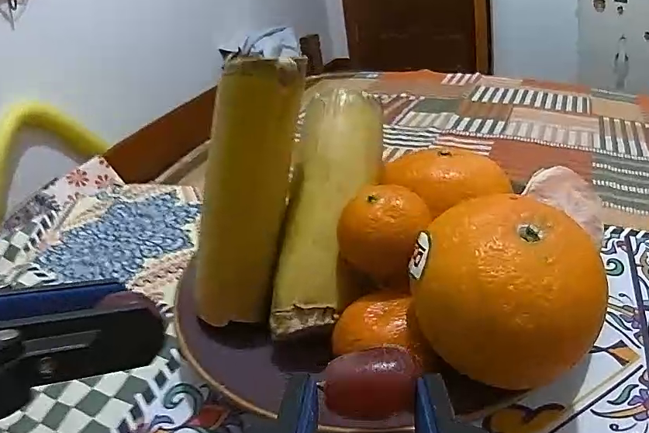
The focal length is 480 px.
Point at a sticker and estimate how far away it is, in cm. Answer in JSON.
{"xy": [422, 237], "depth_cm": 14.5}
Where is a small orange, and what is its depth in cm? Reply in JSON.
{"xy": [384, 219], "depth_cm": 16.1}
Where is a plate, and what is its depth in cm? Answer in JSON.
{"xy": [250, 369], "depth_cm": 18.1}
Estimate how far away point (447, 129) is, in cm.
90.4
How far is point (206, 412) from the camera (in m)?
0.186
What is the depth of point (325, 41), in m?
2.655
